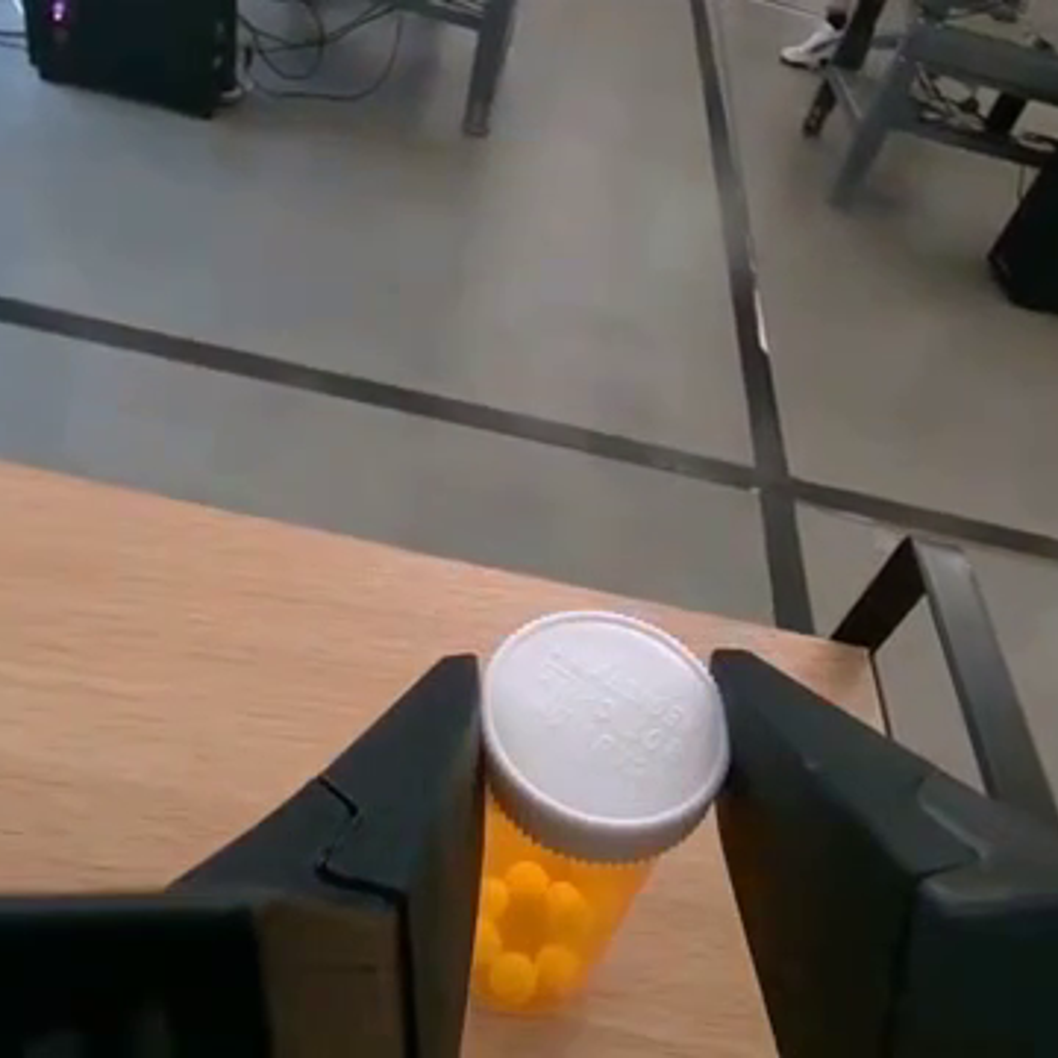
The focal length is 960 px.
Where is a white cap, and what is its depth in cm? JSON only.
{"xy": [601, 703], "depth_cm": 9.7}
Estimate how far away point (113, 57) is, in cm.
241.7
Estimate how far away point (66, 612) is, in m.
0.173
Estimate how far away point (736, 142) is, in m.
3.195
